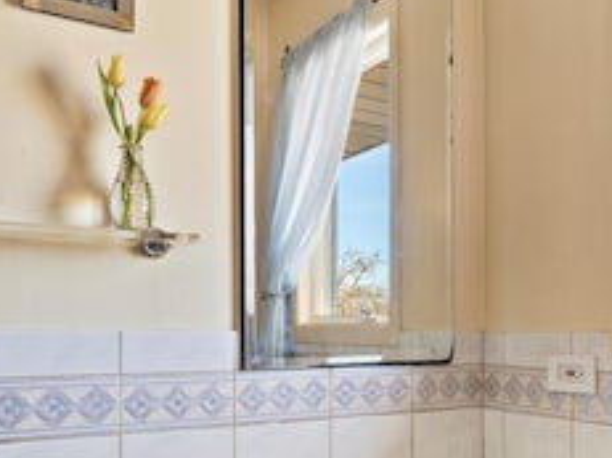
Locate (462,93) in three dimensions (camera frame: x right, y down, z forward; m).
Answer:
(0.37, -0.30, 1.66)

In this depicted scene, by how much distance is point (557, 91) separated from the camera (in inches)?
57.7

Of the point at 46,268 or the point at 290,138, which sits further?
the point at 290,138

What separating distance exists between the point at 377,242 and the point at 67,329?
652 mm

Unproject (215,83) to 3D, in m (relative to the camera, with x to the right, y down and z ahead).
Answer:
(-0.15, -0.26, 1.39)

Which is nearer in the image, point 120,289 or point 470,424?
point 120,289

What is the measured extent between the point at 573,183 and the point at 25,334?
104 cm

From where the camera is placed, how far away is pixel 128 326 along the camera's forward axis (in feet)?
4.12

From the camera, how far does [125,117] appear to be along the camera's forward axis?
130cm

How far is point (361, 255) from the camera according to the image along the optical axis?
4.99ft

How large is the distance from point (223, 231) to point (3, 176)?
1.19 feet

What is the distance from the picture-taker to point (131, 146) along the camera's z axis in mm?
1253

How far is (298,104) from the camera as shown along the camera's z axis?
4.88 ft

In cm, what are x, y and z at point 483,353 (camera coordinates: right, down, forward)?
(42, 29, 160)

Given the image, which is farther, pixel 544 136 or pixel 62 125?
pixel 544 136

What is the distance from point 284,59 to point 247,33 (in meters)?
0.09

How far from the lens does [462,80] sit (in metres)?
1.67

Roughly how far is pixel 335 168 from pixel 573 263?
53 cm

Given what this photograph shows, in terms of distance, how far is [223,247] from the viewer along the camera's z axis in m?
1.35

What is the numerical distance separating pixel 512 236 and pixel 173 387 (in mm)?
794

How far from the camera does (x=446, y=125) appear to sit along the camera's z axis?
164 cm
